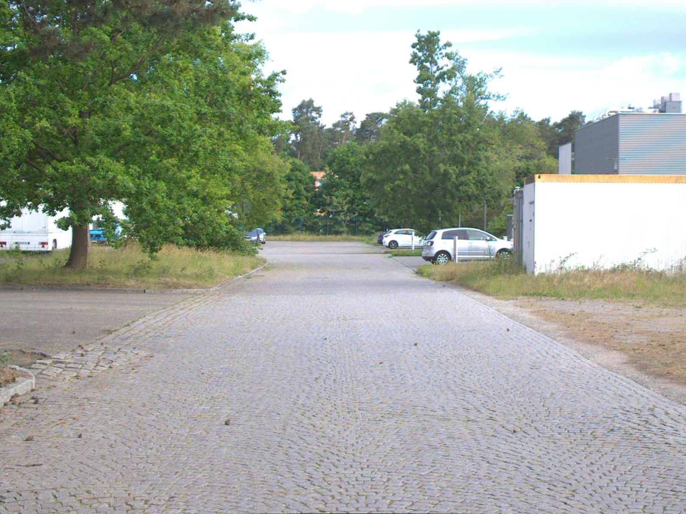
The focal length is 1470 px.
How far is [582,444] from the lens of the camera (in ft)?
34.1

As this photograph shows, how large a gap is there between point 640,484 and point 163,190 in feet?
86.6

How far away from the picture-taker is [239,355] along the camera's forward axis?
1749cm

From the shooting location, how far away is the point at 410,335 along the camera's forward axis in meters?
20.2

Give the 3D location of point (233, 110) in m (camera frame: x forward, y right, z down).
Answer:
(35.66, -2.66, -3.54)

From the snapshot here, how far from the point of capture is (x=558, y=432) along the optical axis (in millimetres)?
11046

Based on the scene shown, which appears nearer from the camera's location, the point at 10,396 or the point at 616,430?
the point at 616,430

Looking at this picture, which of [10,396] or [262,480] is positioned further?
[10,396]

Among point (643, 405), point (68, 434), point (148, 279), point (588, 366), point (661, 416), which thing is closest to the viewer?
point (68, 434)

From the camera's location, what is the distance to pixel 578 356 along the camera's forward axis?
1744cm

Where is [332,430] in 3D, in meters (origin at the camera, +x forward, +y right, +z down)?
(11.03, -0.08, 1.29)

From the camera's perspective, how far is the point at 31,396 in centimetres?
1293

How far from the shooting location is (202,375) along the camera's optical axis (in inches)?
600

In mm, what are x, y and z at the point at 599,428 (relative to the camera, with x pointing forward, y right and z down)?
(11107, 1943, 1292)

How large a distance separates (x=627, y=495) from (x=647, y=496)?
0.13 m

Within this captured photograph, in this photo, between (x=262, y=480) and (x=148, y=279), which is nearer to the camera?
(x=262, y=480)

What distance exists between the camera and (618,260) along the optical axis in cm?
3584

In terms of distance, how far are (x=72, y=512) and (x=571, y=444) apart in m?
4.01

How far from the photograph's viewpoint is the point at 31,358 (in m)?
15.9

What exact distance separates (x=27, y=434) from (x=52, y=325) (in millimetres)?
10886

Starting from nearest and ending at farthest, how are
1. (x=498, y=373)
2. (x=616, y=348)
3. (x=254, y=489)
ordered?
(x=254, y=489), (x=498, y=373), (x=616, y=348)

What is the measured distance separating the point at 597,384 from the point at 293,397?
3.11 m

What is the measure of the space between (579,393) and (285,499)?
5838 mm
